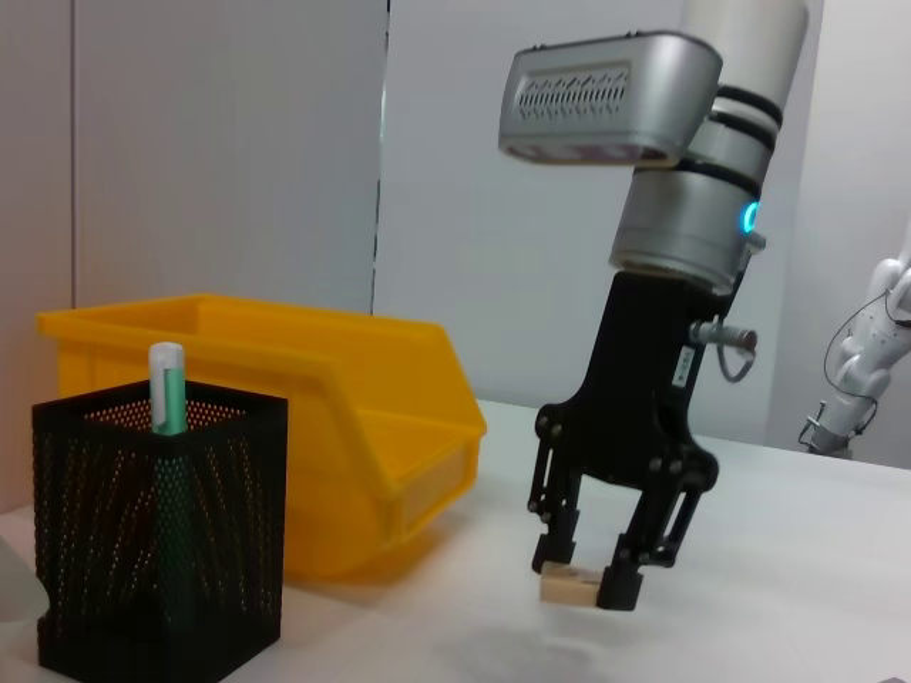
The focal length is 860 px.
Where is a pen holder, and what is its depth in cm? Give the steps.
Pixel: (160, 530)
Edge pixels: (36, 532), (283, 532)
Span in the image = 283 - 36 = 247 px
Actual span ~ 9.7 cm
Distance = focal length * actual span / span in the image = 860 * 9.7 / 247 = 33.8 cm
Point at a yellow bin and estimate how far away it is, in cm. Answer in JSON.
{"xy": [387, 427], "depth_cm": 54.5}
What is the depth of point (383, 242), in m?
0.902
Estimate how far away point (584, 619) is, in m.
0.430
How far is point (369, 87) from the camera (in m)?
0.847
